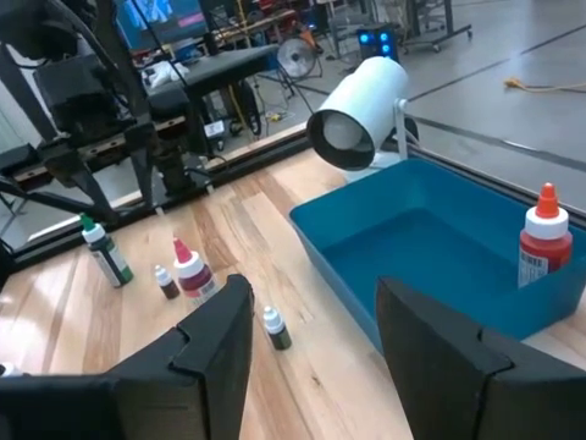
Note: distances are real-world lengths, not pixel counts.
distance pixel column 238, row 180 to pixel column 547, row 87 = 318.2 centimetres
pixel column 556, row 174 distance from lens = 219.5 centimetres
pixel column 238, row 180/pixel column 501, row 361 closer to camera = Pixel column 501, row 361
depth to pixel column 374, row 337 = 35.4 centimetres
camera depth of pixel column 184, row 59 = 152.9 centimetres
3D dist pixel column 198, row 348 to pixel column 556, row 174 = 258.1 centimetres
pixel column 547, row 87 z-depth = 307.1 centimetres
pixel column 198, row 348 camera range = 6.6 centimetres
